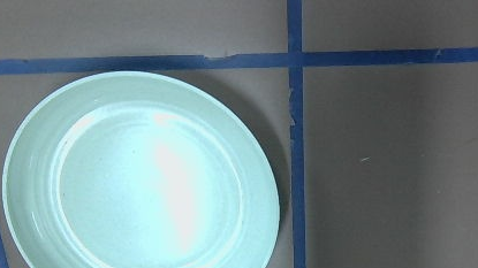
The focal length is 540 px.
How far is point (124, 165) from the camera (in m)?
0.395
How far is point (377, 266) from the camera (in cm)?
43.3
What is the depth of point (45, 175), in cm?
39.2
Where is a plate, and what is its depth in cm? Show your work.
Location: (142, 205)
Endpoints: (14, 136), (266, 263)
Size in the image = sqrt((266 - 14)^2 + (263 - 136)^2) = 282 px
Real size ≈ 19.6 cm
Depth = focal length * real size / size in the image = 540 * 19.6 / 282 = 37.5 cm
